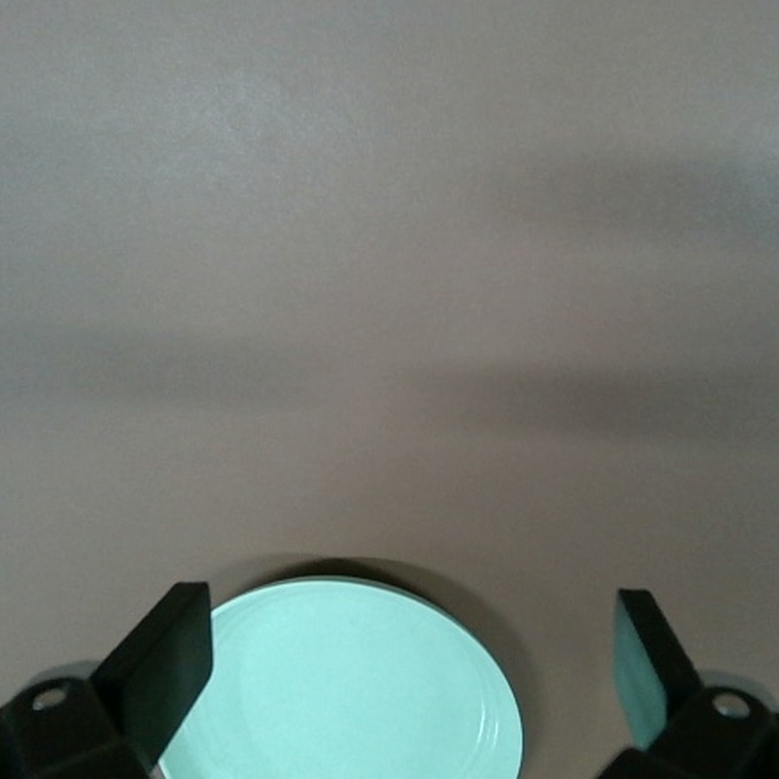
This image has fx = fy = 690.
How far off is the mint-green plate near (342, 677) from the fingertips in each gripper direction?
The move is 5.4 cm left, 13.4 cm down and 20.8 cm forward.
